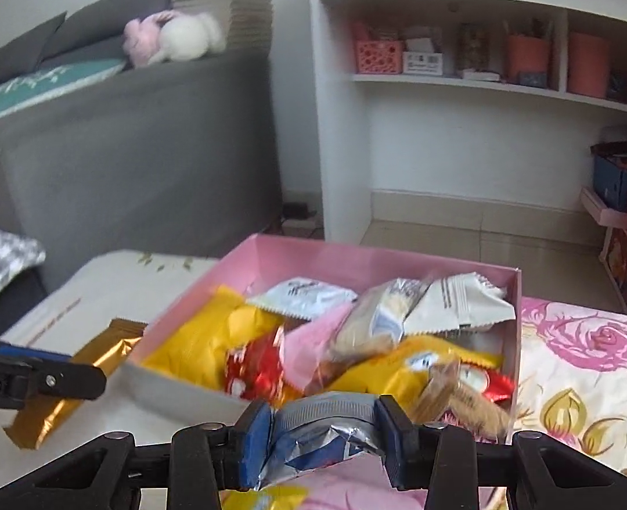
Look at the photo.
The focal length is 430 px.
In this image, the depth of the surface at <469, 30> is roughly 35.6in.
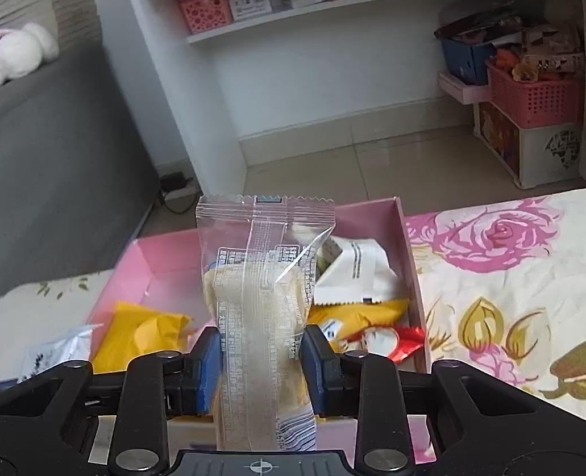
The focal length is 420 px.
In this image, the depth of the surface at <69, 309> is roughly 15.6in.
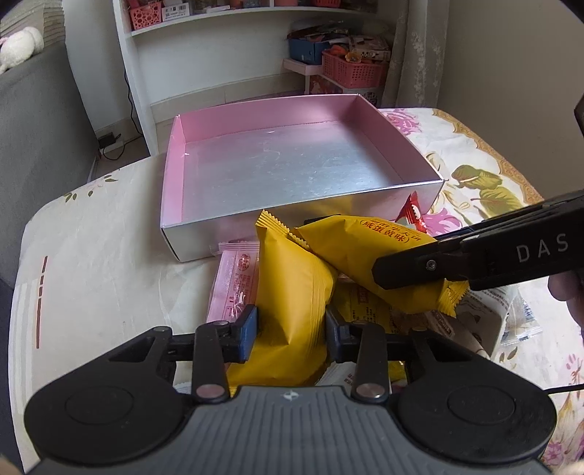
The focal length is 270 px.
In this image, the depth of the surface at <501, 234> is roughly 2.9in.
